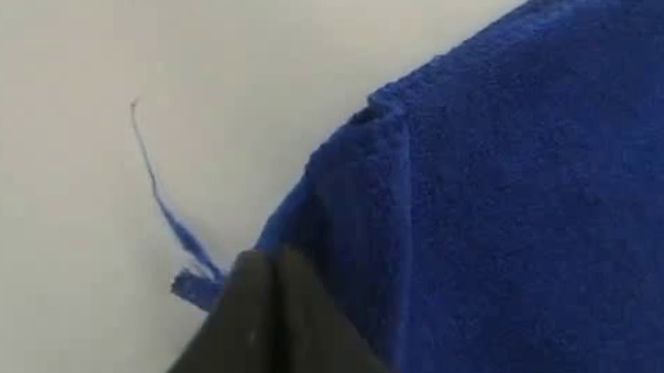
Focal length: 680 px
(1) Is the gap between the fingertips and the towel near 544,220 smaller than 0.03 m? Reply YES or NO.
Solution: NO
